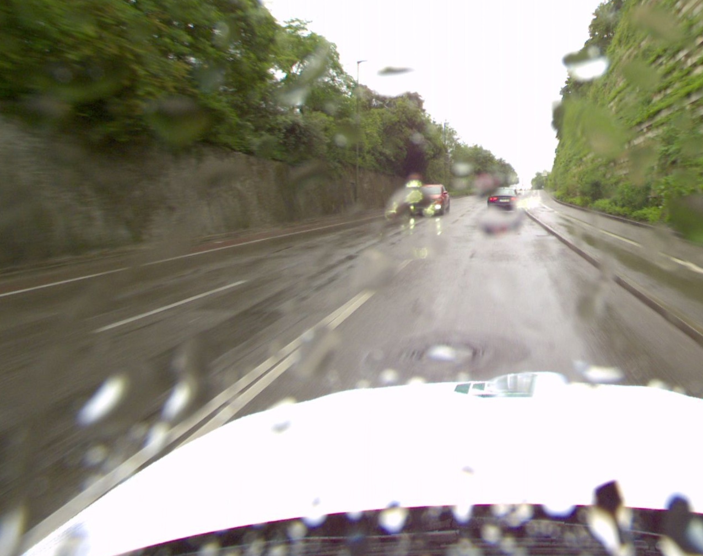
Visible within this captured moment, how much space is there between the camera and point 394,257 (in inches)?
469

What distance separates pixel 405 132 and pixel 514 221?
10918 mm

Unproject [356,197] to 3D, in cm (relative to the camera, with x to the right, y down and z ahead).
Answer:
(43, -421, 2902)

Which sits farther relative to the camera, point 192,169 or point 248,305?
point 192,169

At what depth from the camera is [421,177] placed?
44.9 m

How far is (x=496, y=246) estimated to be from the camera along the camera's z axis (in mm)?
12927

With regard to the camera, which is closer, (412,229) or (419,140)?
(412,229)

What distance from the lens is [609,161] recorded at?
77.2 ft

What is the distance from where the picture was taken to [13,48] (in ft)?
37.8

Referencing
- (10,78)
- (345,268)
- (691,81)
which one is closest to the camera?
(345,268)

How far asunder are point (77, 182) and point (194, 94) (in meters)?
4.17

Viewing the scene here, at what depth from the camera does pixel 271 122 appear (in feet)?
73.1

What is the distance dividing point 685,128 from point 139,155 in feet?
50.4

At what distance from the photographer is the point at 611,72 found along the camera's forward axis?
111 feet

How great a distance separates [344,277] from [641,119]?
16513mm

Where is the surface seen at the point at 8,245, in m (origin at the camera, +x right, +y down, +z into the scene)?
(-5.88, -0.72, 11.54)

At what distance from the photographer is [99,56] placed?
12375 millimetres

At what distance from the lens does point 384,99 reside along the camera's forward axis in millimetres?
38640

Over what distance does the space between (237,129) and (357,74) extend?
10.8m

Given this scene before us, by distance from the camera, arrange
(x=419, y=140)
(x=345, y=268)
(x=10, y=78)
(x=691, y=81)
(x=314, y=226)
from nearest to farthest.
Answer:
1. (x=345, y=268)
2. (x=10, y=78)
3. (x=691, y=81)
4. (x=314, y=226)
5. (x=419, y=140)

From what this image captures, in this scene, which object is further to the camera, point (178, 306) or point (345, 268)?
point (345, 268)

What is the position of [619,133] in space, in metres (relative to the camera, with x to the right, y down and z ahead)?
(12.76, -6.66, 22.90)

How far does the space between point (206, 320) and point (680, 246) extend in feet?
30.0
